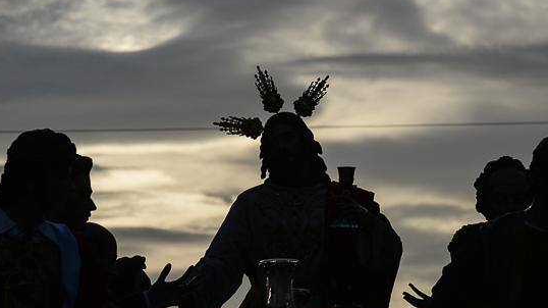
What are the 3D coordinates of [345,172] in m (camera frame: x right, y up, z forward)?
(0.70, -0.18, 20.46)

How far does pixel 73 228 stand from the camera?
63.0ft

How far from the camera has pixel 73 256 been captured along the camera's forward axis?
17.8 m

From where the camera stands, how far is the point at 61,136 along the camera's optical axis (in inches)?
708

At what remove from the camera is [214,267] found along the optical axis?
20.2m

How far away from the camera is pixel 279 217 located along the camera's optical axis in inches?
799

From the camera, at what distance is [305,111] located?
67.1 feet

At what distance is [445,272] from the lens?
1848 centimetres

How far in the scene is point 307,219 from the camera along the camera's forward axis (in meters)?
20.2

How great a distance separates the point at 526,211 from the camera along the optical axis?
18.8 metres
